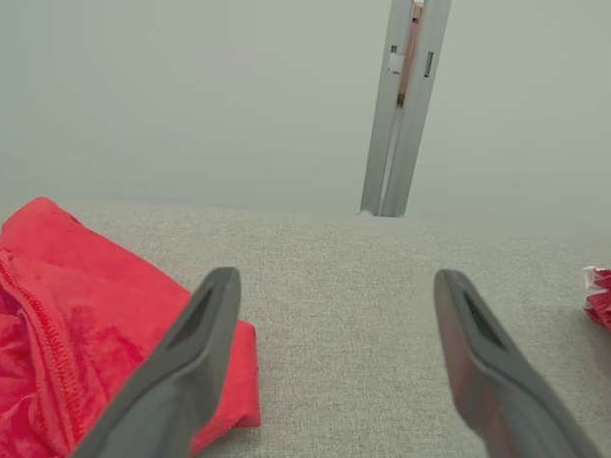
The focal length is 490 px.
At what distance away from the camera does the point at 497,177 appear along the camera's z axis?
2.634 feet

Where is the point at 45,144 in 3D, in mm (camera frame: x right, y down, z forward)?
(-390, -127, 742)

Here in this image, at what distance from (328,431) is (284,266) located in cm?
15.6

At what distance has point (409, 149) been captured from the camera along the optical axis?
2.542ft

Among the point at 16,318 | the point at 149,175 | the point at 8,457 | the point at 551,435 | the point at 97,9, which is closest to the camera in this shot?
the point at 551,435

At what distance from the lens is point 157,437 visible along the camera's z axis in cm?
6.7

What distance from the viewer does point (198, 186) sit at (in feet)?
2.585

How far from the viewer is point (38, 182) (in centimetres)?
76.6

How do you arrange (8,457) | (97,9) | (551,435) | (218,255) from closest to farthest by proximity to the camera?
(551,435) < (8,457) < (218,255) < (97,9)

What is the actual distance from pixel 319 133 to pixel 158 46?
0.260 meters

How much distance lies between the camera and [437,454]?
0.231 m

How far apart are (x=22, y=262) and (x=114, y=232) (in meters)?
0.145

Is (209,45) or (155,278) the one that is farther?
(209,45)

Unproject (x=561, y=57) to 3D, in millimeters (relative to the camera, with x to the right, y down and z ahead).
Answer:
(384, -257, 724)

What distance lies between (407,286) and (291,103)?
453 millimetres

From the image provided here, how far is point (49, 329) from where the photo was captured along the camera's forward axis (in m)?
0.215

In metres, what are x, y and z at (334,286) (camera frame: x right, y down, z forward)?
(0.022, 0.042, 0.352)

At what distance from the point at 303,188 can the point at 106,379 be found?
23.79 inches

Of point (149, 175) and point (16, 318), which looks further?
point (149, 175)

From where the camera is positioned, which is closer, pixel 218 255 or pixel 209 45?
pixel 218 255

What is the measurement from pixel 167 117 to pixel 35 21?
20.6 centimetres

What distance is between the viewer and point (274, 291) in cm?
33.7

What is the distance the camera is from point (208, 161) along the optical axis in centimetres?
76.9
